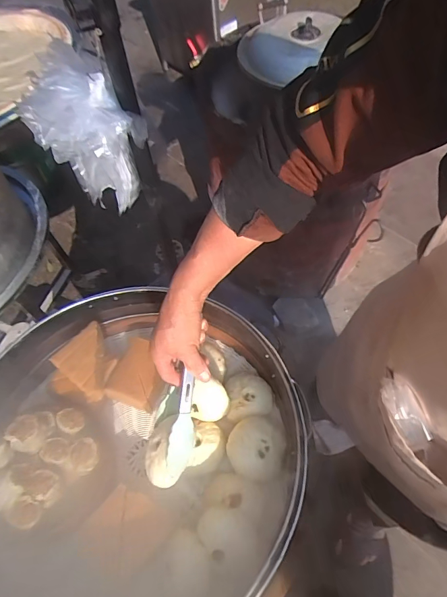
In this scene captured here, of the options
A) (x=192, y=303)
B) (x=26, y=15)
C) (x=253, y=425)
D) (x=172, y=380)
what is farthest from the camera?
(x=26, y=15)

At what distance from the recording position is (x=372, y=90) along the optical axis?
248 millimetres

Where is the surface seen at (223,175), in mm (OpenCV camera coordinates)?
(1, -328, 1006)

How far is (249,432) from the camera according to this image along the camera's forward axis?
1.977ft

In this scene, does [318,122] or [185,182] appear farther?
[185,182]

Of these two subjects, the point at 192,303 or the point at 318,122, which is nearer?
the point at 318,122

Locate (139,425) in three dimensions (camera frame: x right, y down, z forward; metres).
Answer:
(-0.149, 0.226, 0.685)

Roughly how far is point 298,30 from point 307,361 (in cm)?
95.9

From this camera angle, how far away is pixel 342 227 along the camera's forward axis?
1088 millimetres

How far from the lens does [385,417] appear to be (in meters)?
0.43

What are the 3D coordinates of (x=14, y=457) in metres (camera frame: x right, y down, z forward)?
(-0.303, 0.230, 0.567)

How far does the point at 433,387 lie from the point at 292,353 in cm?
97.4

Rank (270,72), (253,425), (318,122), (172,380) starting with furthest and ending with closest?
(270,72)
(253,425)
(172,380)
(318,122)

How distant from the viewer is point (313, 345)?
131.3 centimetres

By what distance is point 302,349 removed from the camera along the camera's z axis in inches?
51.62

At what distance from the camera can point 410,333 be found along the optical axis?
0.40m

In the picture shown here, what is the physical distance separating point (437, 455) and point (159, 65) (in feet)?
8.28

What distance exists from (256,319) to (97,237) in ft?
2.52

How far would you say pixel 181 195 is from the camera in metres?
1.69

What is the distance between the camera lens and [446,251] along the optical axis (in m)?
0.23

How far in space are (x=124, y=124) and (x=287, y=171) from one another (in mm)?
326

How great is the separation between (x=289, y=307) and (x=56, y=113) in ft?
3.21

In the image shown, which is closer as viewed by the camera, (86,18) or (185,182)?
(86,18)
